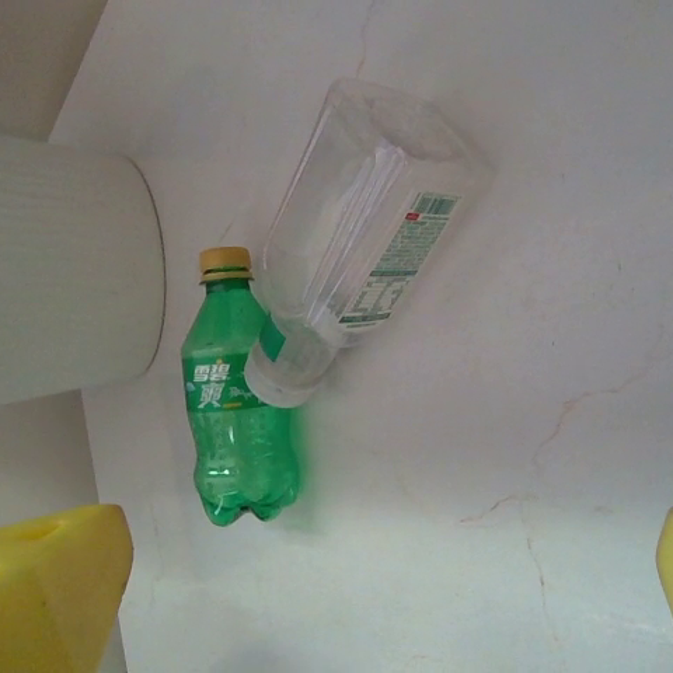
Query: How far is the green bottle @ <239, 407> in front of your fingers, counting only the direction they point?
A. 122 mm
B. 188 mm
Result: B
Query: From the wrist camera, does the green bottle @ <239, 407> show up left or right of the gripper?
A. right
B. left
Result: B
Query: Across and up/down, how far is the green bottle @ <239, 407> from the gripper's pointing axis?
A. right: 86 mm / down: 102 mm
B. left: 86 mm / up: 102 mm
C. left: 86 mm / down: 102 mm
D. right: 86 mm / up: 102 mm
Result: C
